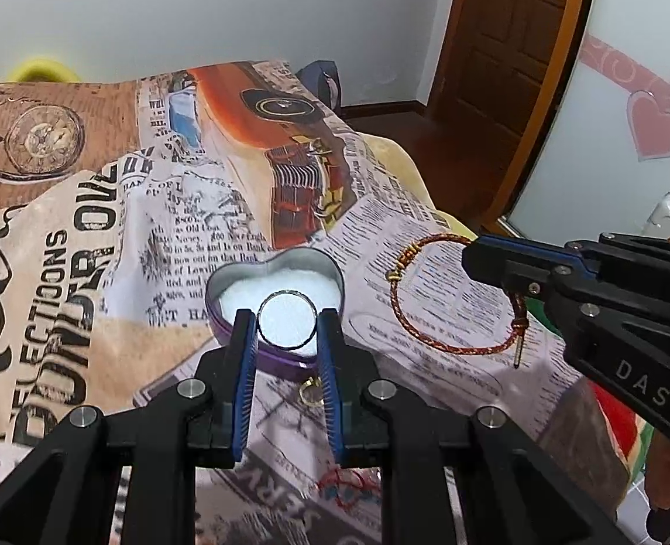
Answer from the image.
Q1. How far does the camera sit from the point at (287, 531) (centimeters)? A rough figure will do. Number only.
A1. 15

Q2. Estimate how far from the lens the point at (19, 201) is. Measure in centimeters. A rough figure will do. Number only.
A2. 30

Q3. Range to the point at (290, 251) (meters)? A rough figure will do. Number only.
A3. 0.28

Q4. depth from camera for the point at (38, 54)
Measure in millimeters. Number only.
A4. 724

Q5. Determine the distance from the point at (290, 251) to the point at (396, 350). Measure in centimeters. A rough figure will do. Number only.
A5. 11

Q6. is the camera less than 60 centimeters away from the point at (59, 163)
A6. yes

